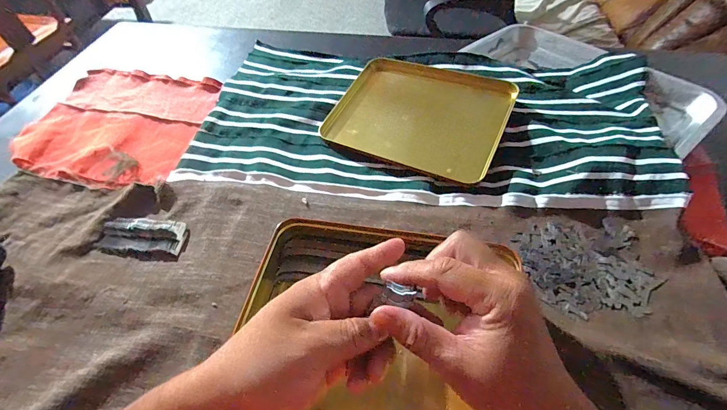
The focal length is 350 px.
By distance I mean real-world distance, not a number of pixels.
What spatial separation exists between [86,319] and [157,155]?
0.240 metres

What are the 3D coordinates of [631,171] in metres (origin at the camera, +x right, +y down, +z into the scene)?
(0.322, -0.040, 0.426)

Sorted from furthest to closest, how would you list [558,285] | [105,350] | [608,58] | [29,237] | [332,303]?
[608,58] → [29,237] → [558,285] → [105,350] → [332,303]

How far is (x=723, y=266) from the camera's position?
369mm

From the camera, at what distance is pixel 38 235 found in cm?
42.5

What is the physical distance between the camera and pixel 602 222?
1.363 ft

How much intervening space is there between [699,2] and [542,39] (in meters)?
1.168

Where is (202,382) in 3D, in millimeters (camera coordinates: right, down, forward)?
(-94, 104, 207)

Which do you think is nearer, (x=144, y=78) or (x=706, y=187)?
(x=706, y=187)

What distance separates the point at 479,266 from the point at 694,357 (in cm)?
26.3

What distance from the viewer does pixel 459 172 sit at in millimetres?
467

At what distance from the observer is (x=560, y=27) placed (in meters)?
1.506

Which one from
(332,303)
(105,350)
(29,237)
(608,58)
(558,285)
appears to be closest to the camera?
(332,303)

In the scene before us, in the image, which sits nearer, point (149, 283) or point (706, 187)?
point (149, 283)

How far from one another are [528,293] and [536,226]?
0.087 meters

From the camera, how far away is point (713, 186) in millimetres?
447

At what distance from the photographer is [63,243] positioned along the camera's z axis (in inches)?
16.27

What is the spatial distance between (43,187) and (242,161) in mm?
255

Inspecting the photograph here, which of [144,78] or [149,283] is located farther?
[144,78]

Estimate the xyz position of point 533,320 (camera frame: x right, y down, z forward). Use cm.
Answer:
(17.3, 11.7, 36.0)

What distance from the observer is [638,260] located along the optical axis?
390mm

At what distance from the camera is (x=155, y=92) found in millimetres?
613

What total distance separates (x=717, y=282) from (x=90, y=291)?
652 millimetres
